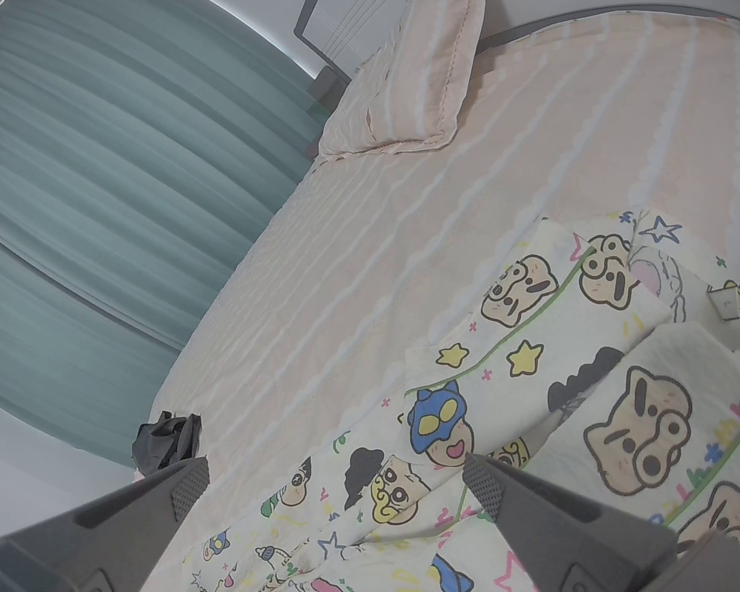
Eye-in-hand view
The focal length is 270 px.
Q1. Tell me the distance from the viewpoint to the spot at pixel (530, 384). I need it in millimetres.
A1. 131 mm

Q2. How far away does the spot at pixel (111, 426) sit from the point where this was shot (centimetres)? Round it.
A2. 134 cm

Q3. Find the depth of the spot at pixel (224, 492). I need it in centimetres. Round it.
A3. 28 cm

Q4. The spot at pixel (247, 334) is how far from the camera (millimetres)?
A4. 543 mm

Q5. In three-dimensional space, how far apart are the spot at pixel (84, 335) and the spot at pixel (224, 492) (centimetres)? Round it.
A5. 178 cm

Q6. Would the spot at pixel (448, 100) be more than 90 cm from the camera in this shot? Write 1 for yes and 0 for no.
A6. 0

